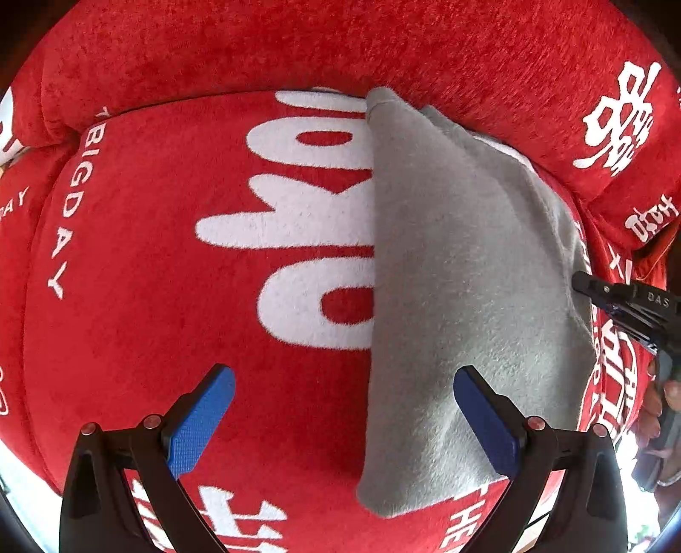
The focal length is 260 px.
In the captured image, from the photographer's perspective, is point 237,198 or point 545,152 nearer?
point 237,198

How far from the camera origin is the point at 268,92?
180 mm

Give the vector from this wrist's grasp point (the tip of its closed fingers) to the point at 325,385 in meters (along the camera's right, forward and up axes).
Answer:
(-0.010, 0.021, -0.024)

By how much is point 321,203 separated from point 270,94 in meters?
0.126

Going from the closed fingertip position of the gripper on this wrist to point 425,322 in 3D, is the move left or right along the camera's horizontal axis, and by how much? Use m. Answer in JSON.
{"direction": "right", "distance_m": 0.042}

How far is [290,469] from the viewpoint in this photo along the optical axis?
13.8 cm

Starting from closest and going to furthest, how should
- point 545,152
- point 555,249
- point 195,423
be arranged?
1. point 195,423
2. point 555,249
3. point 545,152

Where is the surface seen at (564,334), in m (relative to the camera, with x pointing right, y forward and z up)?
(0.168, 0.144, -0.035)

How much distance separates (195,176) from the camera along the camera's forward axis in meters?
0.161

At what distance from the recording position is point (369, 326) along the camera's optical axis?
0.529 feet

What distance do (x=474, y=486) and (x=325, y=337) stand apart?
135 millimetres

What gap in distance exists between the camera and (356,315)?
0.161 metres

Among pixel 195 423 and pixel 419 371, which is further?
pixel 419 371

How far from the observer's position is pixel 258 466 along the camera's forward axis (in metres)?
0.135

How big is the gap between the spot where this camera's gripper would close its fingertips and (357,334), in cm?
3.1

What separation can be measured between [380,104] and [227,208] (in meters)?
0.137

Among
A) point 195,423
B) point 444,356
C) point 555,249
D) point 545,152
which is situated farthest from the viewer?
point 545,152

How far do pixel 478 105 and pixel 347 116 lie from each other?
121 millimetres

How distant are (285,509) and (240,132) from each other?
0.289m

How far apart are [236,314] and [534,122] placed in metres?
0.306

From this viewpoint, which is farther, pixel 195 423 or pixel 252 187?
pixel 252 187

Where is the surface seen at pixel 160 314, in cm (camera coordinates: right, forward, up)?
(-11.7, 13.9, -1.6)

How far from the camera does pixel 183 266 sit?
14.8cm

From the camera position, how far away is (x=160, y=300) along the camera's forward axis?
141mm

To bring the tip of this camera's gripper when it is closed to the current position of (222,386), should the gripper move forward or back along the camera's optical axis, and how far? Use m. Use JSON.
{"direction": "back", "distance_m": 0.036}

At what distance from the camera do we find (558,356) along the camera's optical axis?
0.140 metres

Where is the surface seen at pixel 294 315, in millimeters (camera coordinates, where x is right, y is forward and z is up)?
(-29, 154, -16)
